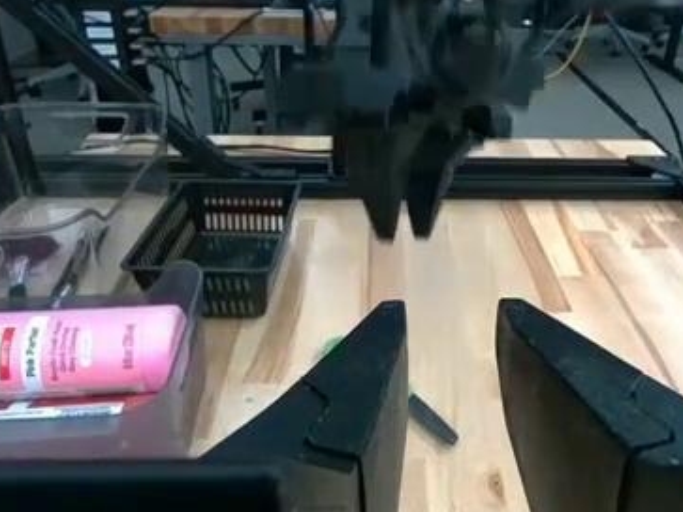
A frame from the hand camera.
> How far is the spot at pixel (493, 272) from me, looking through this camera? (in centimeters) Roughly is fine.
54
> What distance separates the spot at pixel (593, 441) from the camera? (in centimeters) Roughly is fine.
6
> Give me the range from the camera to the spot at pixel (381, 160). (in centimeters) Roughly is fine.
37
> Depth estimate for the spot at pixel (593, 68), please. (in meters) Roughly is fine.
4.04
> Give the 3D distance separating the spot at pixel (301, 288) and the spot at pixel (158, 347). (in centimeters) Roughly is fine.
19
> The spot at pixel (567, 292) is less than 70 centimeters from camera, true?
yes
